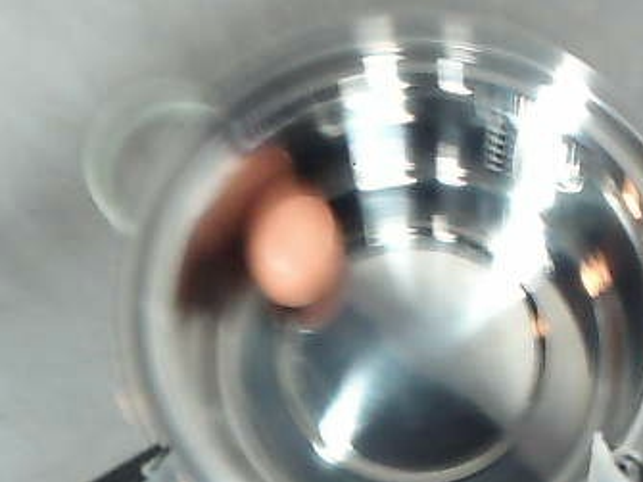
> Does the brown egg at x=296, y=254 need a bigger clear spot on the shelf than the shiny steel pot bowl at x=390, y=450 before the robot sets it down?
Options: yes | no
no
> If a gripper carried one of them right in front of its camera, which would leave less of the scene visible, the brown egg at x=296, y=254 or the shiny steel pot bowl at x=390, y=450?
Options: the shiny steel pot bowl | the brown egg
the shiny steel pot bowl
